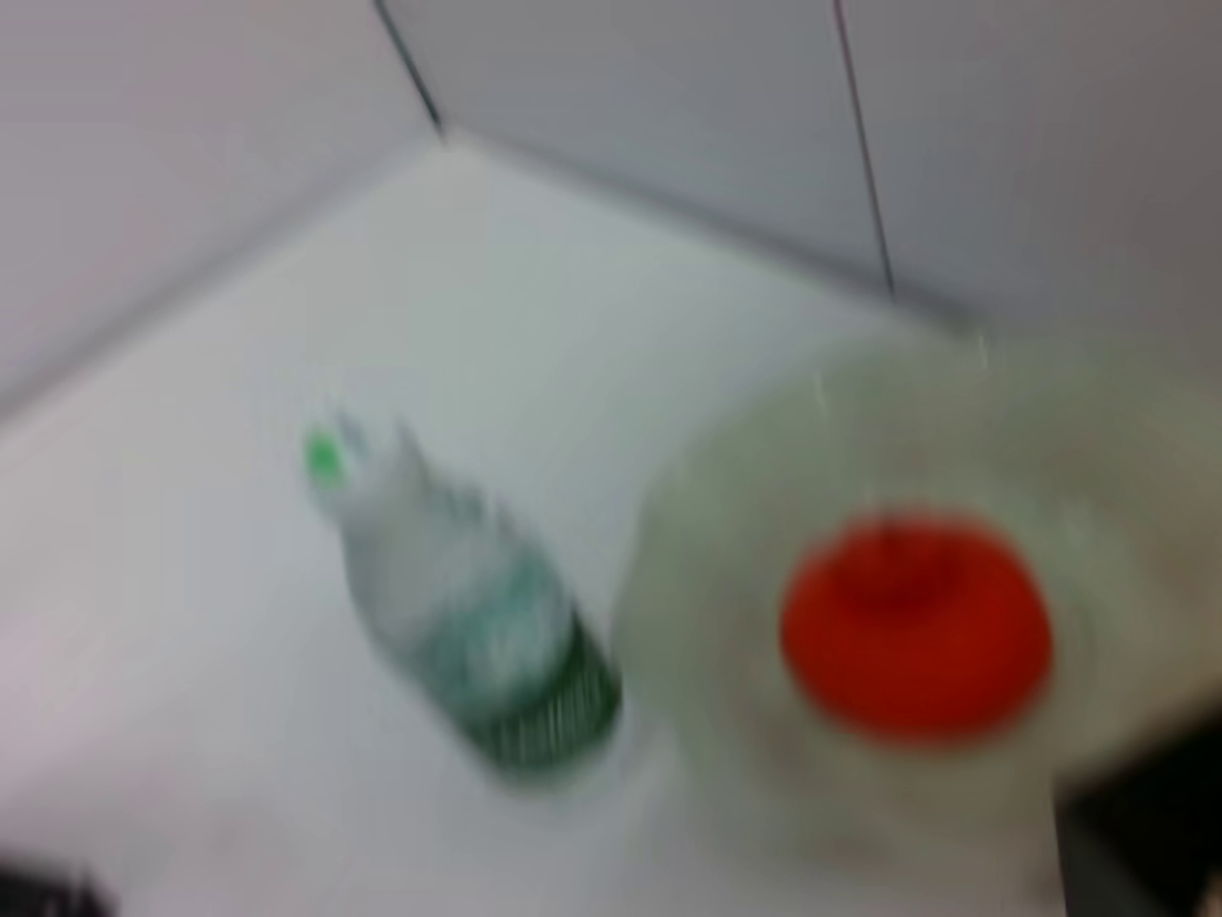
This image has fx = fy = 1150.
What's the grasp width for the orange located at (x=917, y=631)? Maybe 8.2 cm.
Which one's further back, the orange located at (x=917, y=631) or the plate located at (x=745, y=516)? It would be the plate.
